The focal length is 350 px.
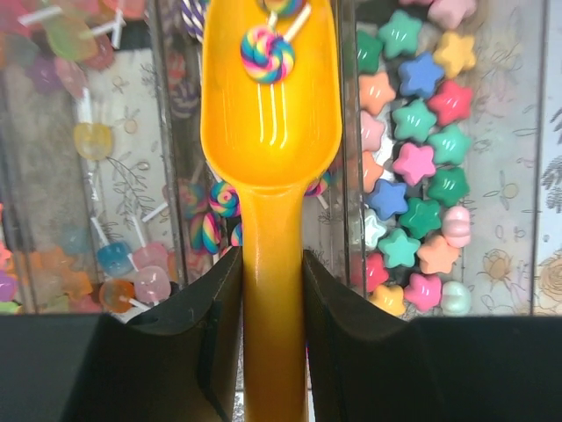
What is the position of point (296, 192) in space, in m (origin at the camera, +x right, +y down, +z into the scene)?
(0.008, -0.008, 0.128)

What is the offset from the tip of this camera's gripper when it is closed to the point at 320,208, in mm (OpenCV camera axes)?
(30, -21, 64)

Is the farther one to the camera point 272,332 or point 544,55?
point 544,55

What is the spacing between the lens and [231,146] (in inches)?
5.93

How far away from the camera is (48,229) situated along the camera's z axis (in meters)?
0.226

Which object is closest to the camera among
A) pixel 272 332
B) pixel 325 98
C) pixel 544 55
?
pixel 272 332

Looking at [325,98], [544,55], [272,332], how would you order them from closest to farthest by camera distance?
[272,332] < [325,98] < [544,55]

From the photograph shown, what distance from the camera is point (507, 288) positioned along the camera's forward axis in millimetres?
216

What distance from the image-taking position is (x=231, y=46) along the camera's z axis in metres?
0.165

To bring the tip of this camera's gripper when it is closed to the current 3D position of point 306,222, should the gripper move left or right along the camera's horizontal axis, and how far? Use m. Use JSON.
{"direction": "right", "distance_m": 0.021}

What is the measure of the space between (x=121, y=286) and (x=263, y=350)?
0.473 ft

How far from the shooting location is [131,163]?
21.7 centimetres

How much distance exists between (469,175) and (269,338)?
0.533ft

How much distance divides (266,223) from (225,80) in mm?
79

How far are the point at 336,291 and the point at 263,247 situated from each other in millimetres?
36

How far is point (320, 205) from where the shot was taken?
0.701ft

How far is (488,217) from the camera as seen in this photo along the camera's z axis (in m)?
0.210

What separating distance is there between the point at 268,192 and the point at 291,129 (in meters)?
0.047

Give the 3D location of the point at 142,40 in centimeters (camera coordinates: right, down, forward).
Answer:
(-7.8, -10.3, 20.4)

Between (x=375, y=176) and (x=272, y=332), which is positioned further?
(x=375, y=176)

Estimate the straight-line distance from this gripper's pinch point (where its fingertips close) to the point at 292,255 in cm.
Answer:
2.7

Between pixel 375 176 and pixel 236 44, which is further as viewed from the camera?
pixel 375 176

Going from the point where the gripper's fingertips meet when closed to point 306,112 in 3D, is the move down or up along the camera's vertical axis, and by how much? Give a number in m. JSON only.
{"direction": "up", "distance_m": 0.065}

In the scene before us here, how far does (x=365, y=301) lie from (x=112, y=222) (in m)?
0.187

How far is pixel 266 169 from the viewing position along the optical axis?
0.473ft

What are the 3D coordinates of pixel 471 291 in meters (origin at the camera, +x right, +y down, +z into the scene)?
(0.126, 0.049, 0.218)

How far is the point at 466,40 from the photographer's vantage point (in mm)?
184
